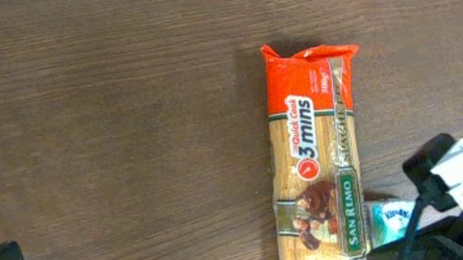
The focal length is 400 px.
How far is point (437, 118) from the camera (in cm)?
43.1
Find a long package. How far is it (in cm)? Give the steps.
Pixel: (322, 242)
Edge pixels: (274, 197), (360, 189)
Size in pixels = √((360 − 274)² + (197 − 189)²) = 86 px
Real size ≈ 7.9 cm
Distance from the camera = focal length × real size / size in pixels = 400 × 7.9 / 86 = 36.7 cm
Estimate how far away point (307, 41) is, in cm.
41.5
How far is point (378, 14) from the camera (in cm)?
43.6
